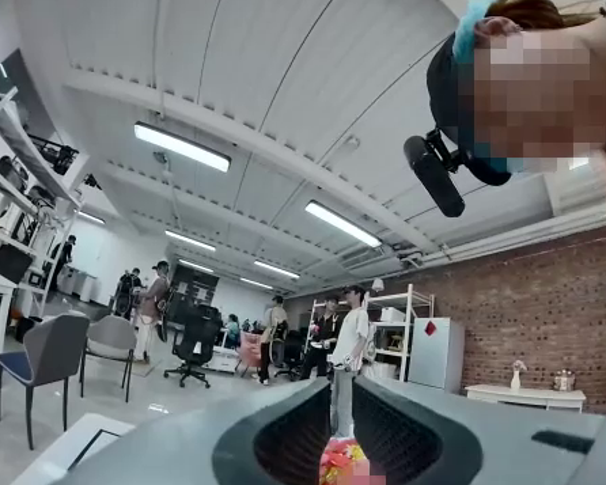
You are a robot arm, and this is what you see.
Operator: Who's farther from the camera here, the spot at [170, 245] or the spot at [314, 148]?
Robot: The spot at [170, 245] is the farther one.
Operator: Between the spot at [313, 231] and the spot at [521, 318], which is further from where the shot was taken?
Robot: Farther: the spot at [313, 231]
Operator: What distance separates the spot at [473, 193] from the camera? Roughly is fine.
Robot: Depth: 2.0 metres.
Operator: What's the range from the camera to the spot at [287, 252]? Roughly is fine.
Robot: It's 5.2 metres away.
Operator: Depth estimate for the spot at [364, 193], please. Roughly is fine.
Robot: Roughly 2.7 metres.
